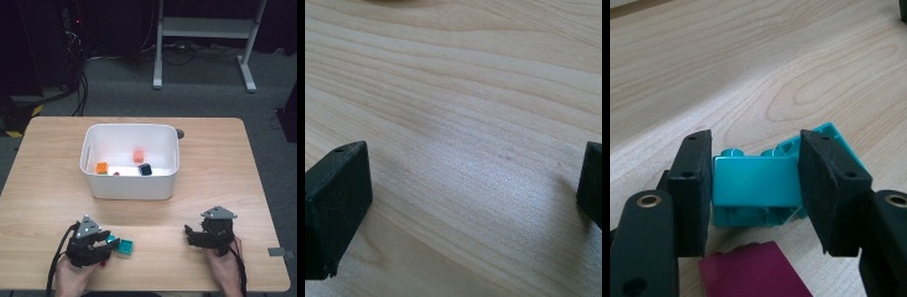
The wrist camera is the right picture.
width of the teal toy brick at [754, 190]: 0.028 m
the teal toy brick at [754, 190] distance from viewpoint: 0.095 m
camera depth of the magenta brick at [753, 271]: 0.100 m
